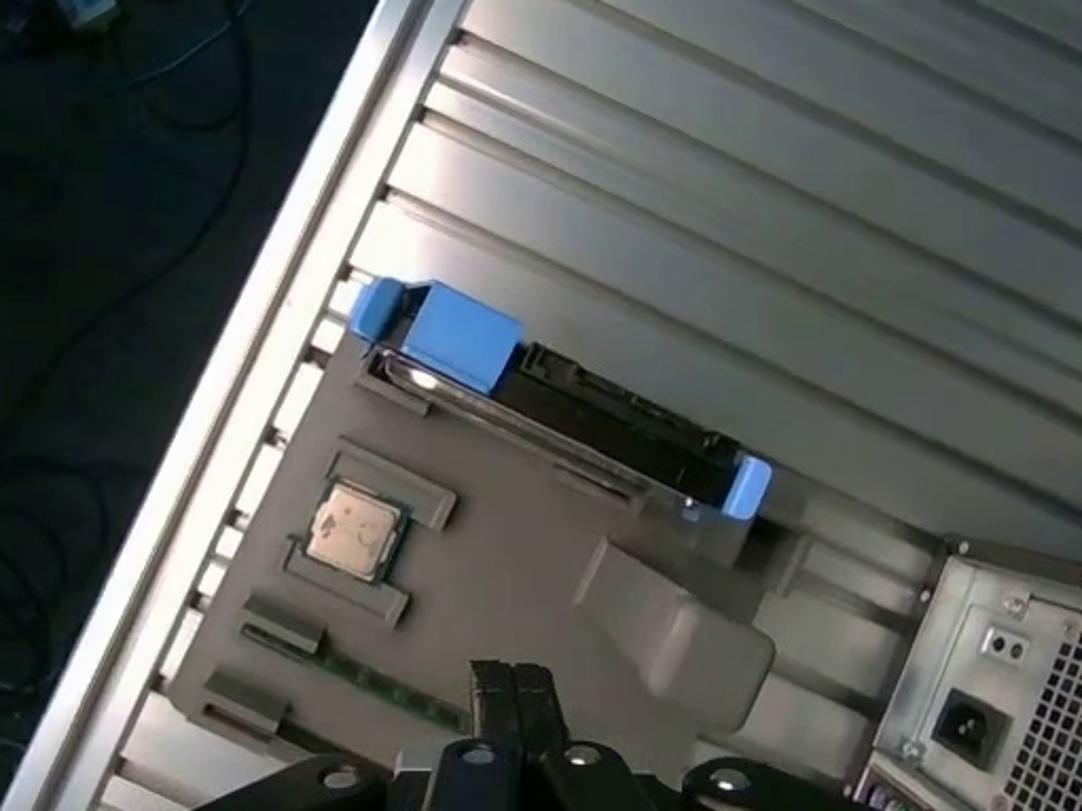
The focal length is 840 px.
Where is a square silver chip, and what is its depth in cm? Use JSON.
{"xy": [356, 524], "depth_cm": 35.2}
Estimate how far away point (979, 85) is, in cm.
38.6
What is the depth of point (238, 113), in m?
1.193
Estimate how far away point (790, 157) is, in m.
0.382
